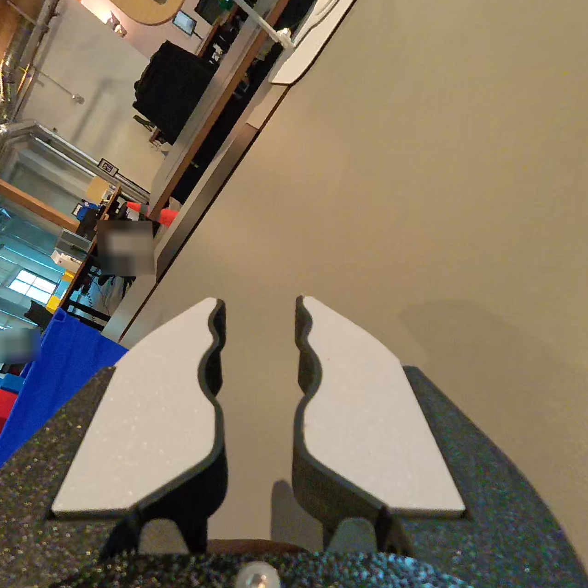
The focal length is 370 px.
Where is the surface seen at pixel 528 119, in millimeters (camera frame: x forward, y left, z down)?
(167, -92, -67)

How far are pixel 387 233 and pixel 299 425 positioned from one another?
0.141 metres

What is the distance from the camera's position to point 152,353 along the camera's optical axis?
0.311 feet

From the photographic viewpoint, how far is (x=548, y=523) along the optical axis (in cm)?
6.2

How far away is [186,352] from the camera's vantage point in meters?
0.096

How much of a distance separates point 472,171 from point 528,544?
0.504 feet

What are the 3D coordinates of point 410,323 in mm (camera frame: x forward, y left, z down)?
(156, -47, 14)

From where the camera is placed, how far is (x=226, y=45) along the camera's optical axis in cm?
388.0

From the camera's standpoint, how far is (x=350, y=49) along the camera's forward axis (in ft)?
1.220

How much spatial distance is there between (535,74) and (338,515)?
0.195m

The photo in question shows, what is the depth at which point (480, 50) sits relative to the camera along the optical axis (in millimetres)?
217

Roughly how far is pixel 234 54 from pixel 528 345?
6.817 ft

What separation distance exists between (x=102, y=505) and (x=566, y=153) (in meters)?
0.176

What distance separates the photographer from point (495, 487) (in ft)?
0.221

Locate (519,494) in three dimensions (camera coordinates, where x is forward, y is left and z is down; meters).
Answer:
(0.066, -0.040, 0.036)

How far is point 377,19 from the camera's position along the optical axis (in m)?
0.355

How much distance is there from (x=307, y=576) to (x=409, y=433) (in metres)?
0.039

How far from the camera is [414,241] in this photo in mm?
180
